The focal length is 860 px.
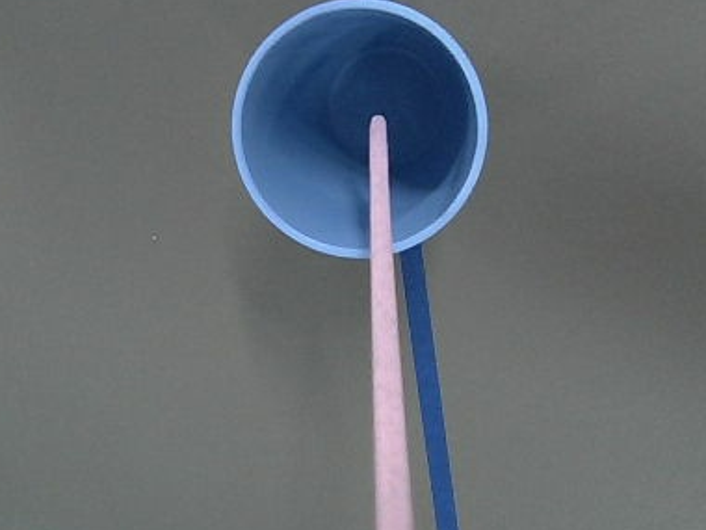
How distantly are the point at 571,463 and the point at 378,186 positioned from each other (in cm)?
19.6

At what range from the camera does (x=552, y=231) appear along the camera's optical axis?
37.0 cm

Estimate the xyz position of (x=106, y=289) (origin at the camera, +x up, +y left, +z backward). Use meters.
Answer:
(-0.011, 0.117, -0.405)

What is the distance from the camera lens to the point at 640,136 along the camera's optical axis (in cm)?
35.6

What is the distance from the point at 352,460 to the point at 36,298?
0.171 m

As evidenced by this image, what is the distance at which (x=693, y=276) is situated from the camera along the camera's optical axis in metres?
0.367

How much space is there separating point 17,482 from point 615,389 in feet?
0.987

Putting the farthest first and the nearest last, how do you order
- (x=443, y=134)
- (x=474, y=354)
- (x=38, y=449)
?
(x=38, y=449) > (x=474, y=354) > (x=443, y=134)

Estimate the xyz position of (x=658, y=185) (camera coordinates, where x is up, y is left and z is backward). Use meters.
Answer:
(0.033, -0.126, -0.359)

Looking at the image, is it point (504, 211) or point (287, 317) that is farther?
point (287, 317)

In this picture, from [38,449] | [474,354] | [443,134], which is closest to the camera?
[443,134]

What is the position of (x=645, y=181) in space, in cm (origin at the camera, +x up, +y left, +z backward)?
(3.5, -12.1, -36.0)

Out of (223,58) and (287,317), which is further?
(287,317)

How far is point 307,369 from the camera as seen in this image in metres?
0.402

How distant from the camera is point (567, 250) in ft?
1.218

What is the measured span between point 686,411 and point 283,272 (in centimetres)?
18.9

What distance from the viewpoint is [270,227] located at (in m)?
0.386

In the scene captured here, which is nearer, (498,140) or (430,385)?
(498,140)

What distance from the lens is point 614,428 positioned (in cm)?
38.9

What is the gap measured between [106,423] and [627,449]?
0.248 meters

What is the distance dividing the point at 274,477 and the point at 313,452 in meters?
0.024

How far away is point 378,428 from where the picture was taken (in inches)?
6.72

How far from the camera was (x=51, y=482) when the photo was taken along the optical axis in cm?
43.7
